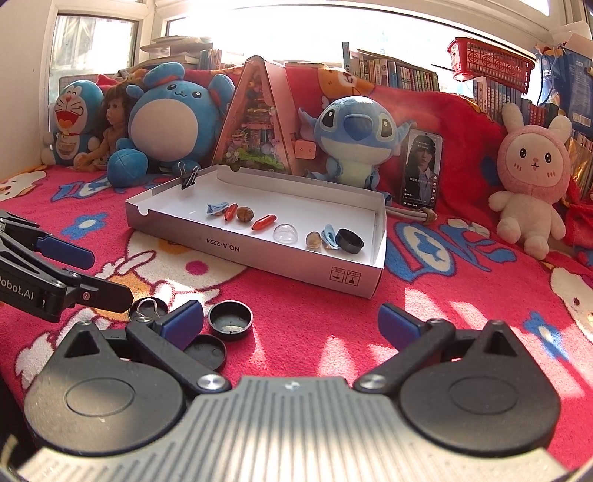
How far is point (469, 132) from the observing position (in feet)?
1.492

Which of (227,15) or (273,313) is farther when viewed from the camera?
(227,15)

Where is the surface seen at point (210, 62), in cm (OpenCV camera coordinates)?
(-19.6, -41.4, 54.5)

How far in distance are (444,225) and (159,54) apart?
866 millimetres

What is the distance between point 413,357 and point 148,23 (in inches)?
47.57

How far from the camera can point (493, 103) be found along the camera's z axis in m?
0.441

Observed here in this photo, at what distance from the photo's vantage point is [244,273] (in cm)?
26.5

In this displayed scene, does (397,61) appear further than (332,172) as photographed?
Yes

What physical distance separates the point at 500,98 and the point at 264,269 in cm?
62.4

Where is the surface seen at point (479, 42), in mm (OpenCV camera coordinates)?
(422, -439, 398)

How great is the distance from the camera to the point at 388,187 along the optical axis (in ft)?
1.704

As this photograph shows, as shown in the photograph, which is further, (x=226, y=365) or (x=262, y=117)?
(x=262, y=117)

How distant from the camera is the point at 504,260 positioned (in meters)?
0.329

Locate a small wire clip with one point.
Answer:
(147, 310)

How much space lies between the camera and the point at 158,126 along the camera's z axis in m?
0.461

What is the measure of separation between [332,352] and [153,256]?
20.4 cm

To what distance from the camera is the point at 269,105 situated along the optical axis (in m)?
0.451

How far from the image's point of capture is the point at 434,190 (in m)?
0.491
